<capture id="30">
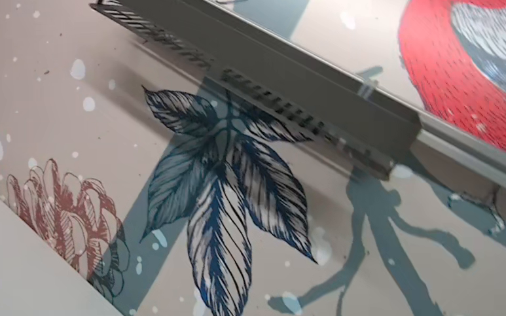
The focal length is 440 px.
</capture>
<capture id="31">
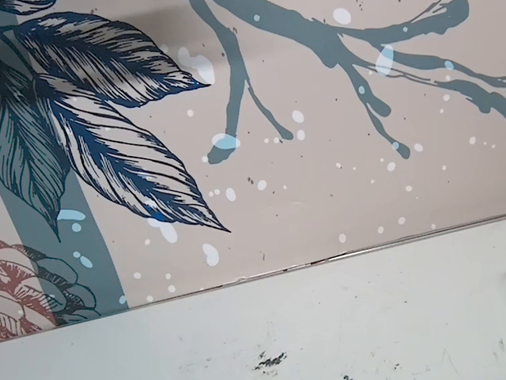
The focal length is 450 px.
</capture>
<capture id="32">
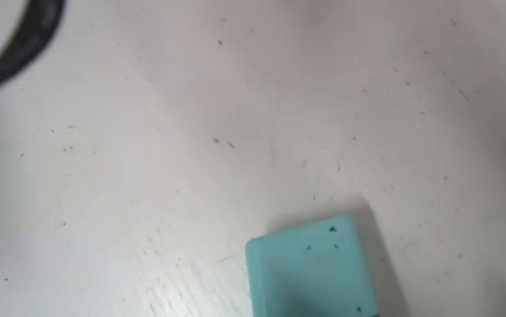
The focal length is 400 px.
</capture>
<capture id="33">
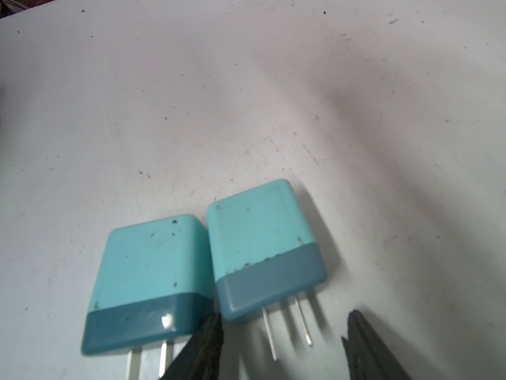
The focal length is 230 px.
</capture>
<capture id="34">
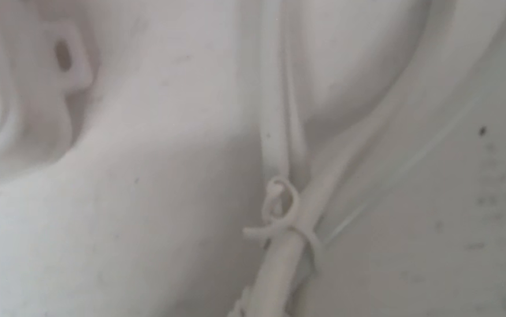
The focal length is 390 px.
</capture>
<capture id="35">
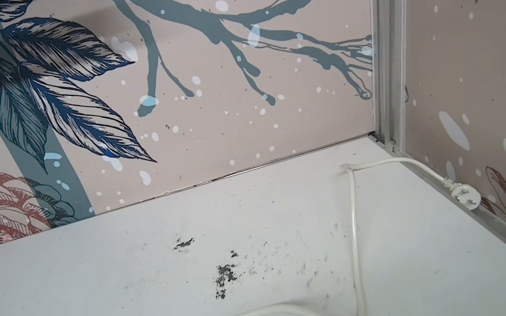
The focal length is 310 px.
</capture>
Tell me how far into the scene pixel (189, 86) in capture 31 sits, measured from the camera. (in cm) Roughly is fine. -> Roughly 53 cm from the viewpoint.
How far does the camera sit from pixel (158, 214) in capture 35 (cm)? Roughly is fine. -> Roughly 49 cm from the viewpoint.
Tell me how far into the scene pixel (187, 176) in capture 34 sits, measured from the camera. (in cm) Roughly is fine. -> Maybe 10 cm.
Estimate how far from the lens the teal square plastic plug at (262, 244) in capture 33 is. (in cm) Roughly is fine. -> Close to 9 cm.
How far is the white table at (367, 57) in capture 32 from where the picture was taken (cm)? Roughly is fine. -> Its depth is about 17 cm.
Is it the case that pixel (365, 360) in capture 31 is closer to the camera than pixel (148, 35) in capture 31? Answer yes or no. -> yes
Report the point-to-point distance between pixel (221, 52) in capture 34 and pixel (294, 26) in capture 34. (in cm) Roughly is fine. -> Just about 2 cm.
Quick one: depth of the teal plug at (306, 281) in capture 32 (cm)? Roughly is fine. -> Depth: 13 cm.
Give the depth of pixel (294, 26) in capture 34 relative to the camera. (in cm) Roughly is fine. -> Roughly 10 cm.
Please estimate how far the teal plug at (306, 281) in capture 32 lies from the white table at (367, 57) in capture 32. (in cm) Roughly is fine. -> Estimated: 9 cm.
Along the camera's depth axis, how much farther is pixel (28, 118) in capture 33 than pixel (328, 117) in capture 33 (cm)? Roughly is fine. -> My estimate is 6 cm.
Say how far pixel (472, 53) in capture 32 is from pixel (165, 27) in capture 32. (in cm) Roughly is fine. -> roughly 14 cm
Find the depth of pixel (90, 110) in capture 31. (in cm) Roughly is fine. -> It's roughly 55 cm from the lens.
